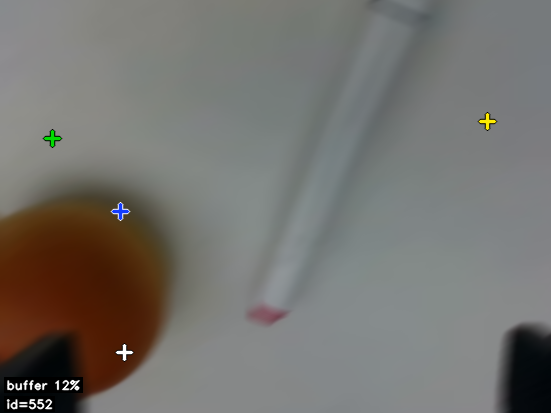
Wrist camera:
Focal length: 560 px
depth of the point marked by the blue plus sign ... 9 inches.
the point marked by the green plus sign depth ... 8 inches.
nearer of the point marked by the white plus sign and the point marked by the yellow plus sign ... The point marked by the white plus sign.
